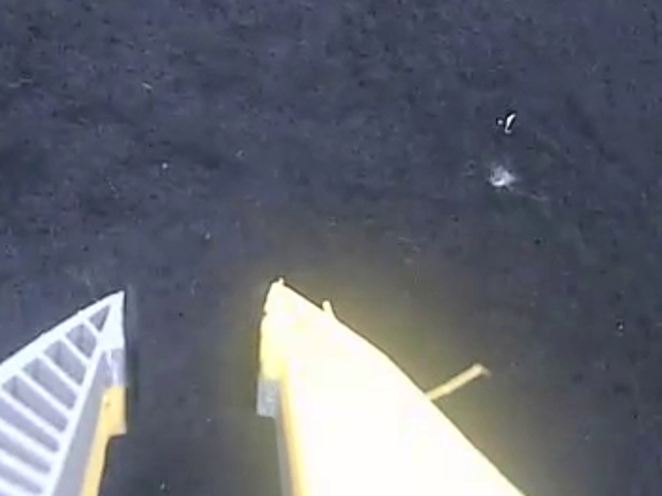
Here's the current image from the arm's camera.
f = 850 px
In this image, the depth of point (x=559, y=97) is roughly 10 in.
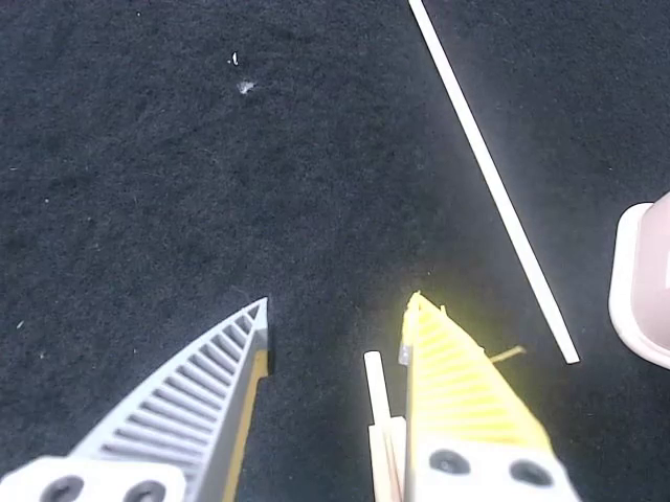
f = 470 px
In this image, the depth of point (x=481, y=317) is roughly 7 in.
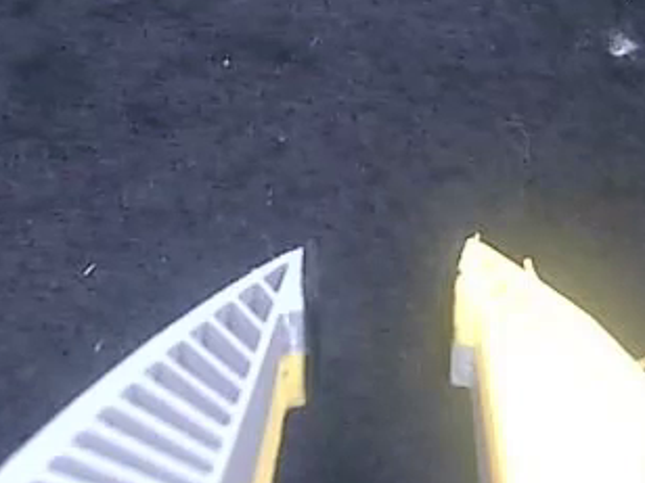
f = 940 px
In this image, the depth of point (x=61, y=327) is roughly 7 in.
